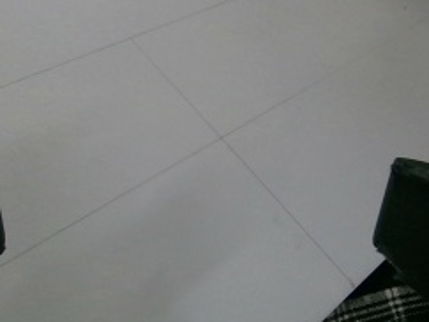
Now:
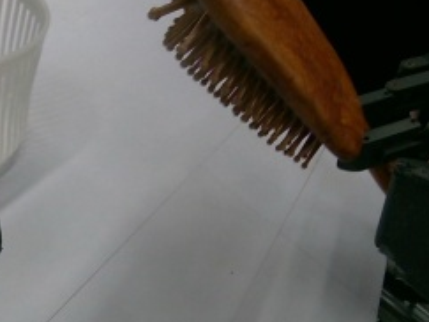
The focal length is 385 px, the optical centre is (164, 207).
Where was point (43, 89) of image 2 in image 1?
out of view
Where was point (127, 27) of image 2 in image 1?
out of view
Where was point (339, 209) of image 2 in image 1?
out of view
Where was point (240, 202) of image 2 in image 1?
out of view
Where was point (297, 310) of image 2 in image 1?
out of view
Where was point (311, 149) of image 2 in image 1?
moved
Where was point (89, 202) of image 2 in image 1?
out of view
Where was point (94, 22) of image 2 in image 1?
out of view
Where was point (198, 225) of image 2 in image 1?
out of view
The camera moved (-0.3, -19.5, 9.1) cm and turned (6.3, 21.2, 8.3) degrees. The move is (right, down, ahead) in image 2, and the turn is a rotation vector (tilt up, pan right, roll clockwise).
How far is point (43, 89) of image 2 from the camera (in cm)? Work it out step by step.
Same point in image 1: out of view, so can't triangulate
Estimated depth ≈ 32.6 cm
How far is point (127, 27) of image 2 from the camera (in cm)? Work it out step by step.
Same point in image 1: out of view, so can't triangulate
Estimated depth ≈ 44.3 cm
